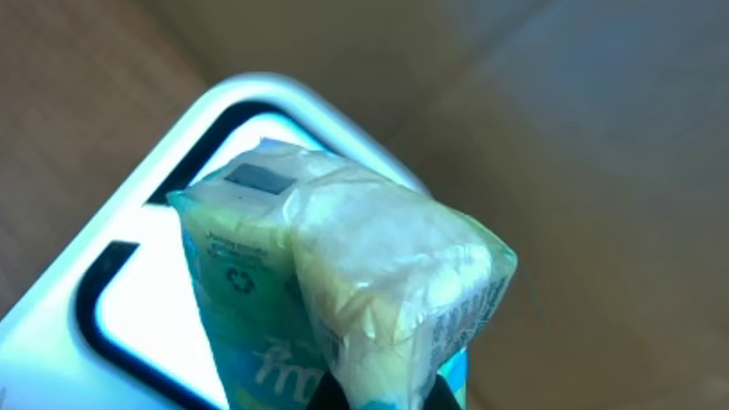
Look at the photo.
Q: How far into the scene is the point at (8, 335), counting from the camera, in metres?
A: 0.141m or so.
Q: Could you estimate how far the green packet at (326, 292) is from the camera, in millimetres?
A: Somewhere near 84mm.
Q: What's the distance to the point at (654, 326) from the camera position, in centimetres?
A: That's 20.3cm.
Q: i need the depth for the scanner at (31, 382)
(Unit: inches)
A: It's about 5.6in away.
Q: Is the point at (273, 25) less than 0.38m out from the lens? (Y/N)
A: Y
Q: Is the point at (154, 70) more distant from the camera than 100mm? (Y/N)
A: Y
